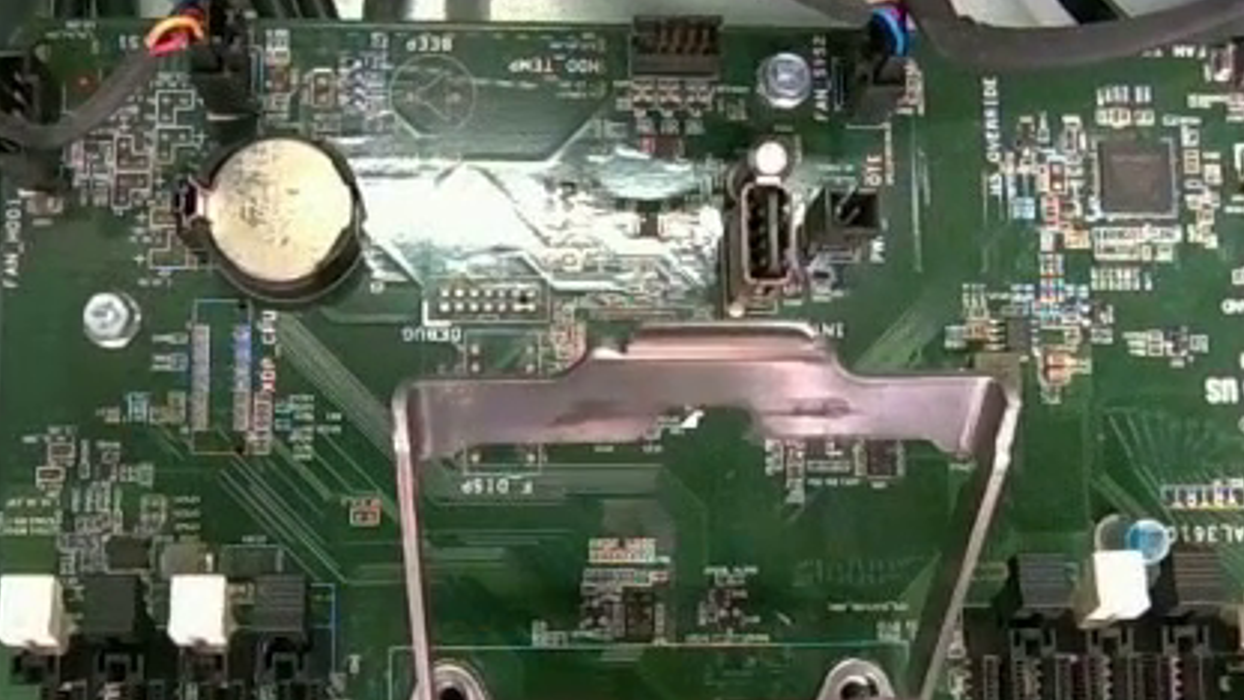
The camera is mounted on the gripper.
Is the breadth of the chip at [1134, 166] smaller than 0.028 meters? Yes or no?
yes

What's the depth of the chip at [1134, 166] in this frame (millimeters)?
It's about 172 millimeters away.

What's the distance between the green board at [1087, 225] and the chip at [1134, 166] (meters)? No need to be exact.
Approximately 0.01 meters.

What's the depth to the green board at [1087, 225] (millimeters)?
It's roughly 172 millimeters from the lens.

